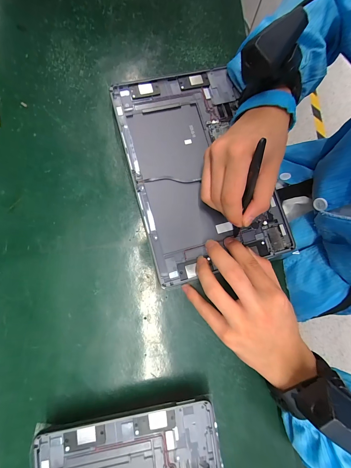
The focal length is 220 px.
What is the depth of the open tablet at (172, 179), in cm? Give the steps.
Opposite edges: (129, 82), (183, 284)
Physical size ~ 25.9 cm
Size in pixels = sqrt((183 - 129)**2 + (284 - 82)**2) = 209 px
Depth = focal length * physical size / size in pixels = 220 * 25.9 / 209 = 27.3 cm
